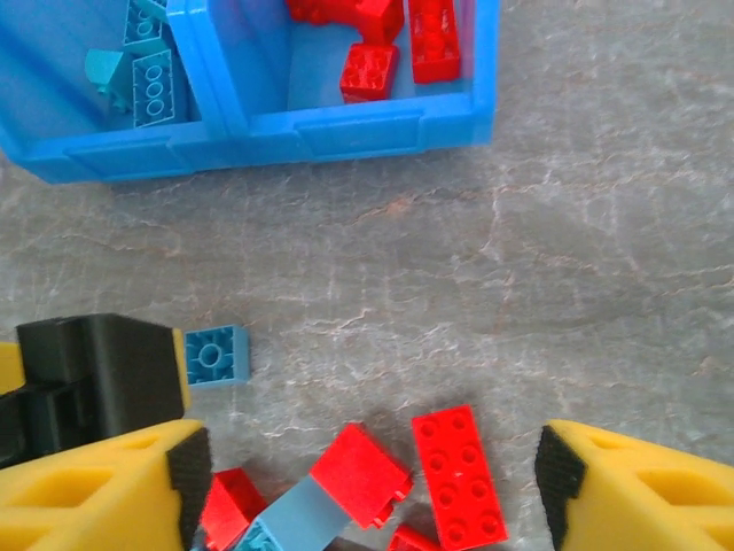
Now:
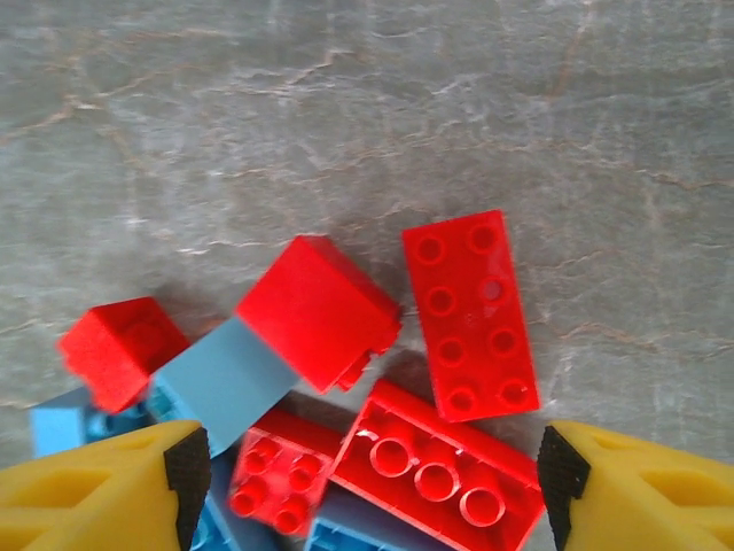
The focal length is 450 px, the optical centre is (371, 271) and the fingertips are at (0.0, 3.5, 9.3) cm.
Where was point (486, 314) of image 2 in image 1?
[465, 472]
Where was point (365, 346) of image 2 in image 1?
[390, 495]
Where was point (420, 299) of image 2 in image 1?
[424, 462]
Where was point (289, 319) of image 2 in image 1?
[343, 478]
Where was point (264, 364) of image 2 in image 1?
[324, 512]
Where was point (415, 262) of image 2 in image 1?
[420, 438]
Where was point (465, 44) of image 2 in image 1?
[441, 306]
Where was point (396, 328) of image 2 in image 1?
[410, 485]
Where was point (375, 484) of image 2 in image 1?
out of view
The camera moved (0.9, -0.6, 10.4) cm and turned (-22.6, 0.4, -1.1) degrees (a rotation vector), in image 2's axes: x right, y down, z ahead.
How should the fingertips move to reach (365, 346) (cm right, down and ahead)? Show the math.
Same point in image 1: (390, 495)
Lens distortion: small
Without the rotation = (390, 495) rotated by (22.6, -0.4, 1.1) degrees = (383, 302)
Parallax in y = 302 - 346 = -44 px
Pixels from centre = 302 - 271 = 31 px
Depth = (focal length * move down - pixels from centre * move ahead) / parallax = (450 * (-0.6) - 31 * 10.4) / (-44) = (-270 - 322.4) / (-44) = -592.4 / (-44) = 13.5 cm
Right of the camera = (x - centre x) * depth / focal length = (365 - 371) * 13.5 / 450 = -0.2 cm
Down from the camera = (y - centre y) * depth / focal length = (346 - 271) * 13.5 / 450 = 2.2 cm
From the fingertips = (right, down, depth) - fingertips = (-0.2, 2.2, 13.5) - (0.0, 3.5, 9.3) = (-0.2, -1.3, 4.2) cm
Would the fingertips close on that exact spot? no
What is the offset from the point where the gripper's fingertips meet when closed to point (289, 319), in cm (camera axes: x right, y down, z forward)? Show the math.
Same point in image 1: (343, 478)
Lens distortion: small
Without the rotation = (343, 478) rotated by (22.6, -0.4, 1.1) degrees = (341, 287)
Parallax in x = 341 - 289 = 52 px
Pixels from centre = 341 - 371 = -30 px
Depth = (focal length * move right - pixels from centre * move ahead) / parallax = (450 * 0.9 - (-30) * 10.4) / 52 = (405 - (-312)) / 52 = 717 / 52 = 13.8 cm
Right of the camera = (x - centre x) * depth / focal length = (289 - 371) * 13.8 / 450 = -2.5 cm
Down from the camera = (y - centre y) * depth / focal length = (319 - 271) * 13.8 / 450 = 1.5 cm
From the fingertips = (right, down, depth) - fingertips = (-2.5, 1.5, 13.8) - (0.0, 3.5, 9.3) = (-2.5, -2.0, 4.5) cm
Would the fingertips close on that exact spot? no
